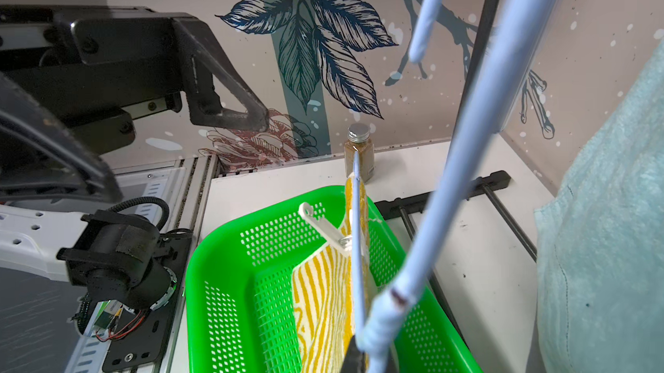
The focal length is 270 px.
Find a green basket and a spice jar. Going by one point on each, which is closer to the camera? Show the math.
Green basket: at (241, 326), depth ≈ 38.1 cm
Spice jar: at (358, 134), depth ≈ 50.7 cm
Depths: 38.1 < 50.7
Closer to the camera: green basket
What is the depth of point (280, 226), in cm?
42.4
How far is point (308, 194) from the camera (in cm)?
43.2
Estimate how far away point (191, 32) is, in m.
0.17
